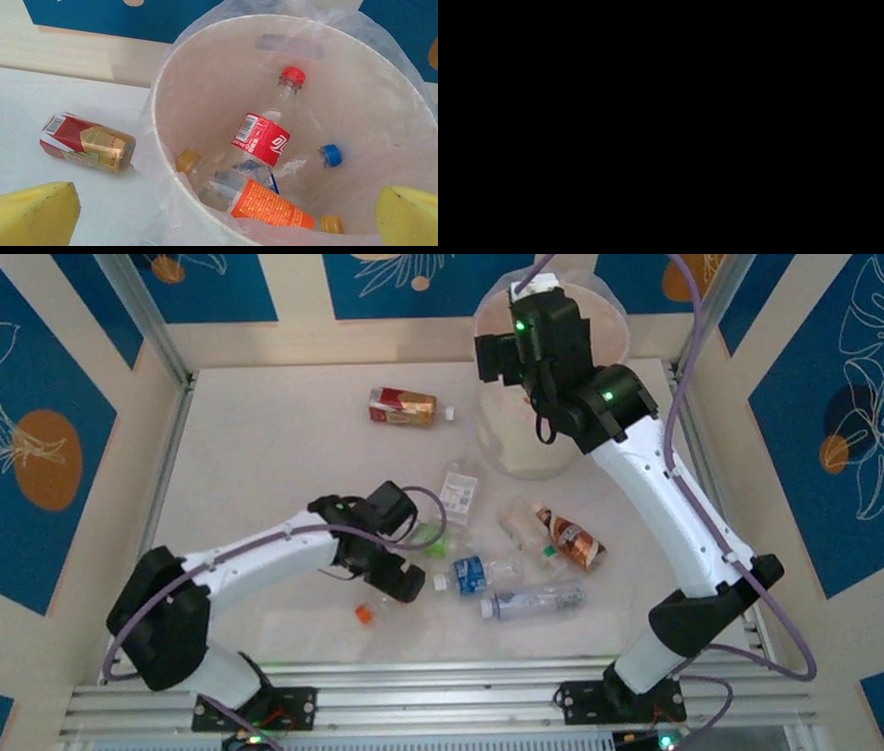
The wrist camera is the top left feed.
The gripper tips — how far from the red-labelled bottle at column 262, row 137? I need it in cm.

26.0 cm

